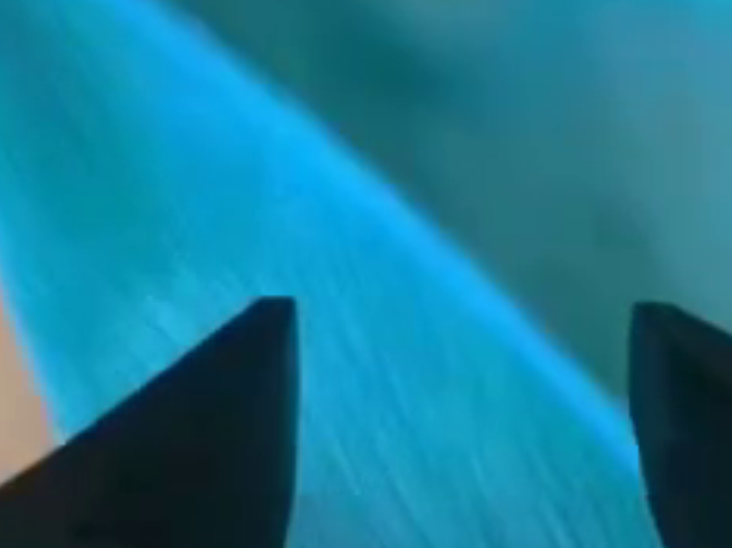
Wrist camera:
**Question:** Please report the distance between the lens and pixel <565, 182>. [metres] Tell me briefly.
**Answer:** In this image, the depth of pixel <565, 182> is roughly 0.219 meters.

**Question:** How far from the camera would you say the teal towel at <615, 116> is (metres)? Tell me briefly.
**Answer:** In this image, the depth of the teal towel at <615, 116> is roughly 0.224 meters.

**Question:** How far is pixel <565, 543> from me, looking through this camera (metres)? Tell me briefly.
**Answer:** The camera sees pixel <565, 543> at a depth of 0.180 meters.

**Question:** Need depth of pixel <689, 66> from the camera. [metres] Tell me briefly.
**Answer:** Pixel <689, 66> lies at roughly 0.227 meters from the camera.

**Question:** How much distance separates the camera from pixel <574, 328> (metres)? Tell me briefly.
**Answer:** Along the camera's viewing axis, pixel <574, 328> is 0.202 meters out.

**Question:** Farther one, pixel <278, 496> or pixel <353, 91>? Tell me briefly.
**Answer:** Depth comparison of pixel <278, 496> and pixel <353, 91>: the farther is pixel <353, 91>.

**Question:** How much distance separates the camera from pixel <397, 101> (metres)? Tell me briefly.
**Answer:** Seen from the camera, pixel <397, 101> lies at a depth of 0.234 meters.

